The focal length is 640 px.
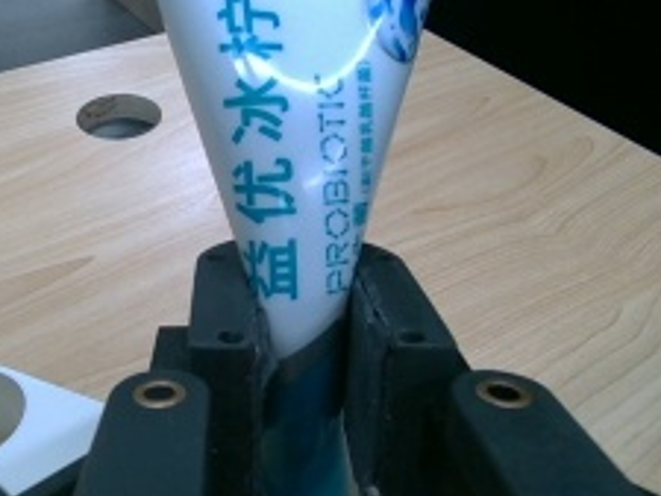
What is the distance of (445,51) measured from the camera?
0.466 m

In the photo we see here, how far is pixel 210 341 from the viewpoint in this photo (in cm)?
7.6

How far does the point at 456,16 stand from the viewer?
4.675 ft

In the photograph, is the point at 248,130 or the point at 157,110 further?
the point at 157,110

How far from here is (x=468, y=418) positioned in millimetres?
71

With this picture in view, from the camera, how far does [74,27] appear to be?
167.0 centimetres

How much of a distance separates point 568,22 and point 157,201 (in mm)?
1090

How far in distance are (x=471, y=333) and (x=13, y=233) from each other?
0.209m

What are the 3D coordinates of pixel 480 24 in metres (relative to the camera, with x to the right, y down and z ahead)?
(0.300, -0.459, 1.382)

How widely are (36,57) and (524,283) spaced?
5.151 feet

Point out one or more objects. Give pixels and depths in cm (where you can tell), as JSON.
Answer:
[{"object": "toothpaste tube", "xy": [298, 112], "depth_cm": 8.0}, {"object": "white cup", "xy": [1, 424]}]

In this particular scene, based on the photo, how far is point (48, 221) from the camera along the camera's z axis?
28.7 cm

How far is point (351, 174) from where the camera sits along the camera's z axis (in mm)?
85

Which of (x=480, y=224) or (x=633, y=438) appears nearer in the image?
(x=633, y=438)

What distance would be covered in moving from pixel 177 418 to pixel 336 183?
3.6 centimetres

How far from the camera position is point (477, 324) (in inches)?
11.02

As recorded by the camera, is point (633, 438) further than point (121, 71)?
No

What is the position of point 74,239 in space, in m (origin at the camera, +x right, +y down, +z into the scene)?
(-0.118, -0.004, 0.281)
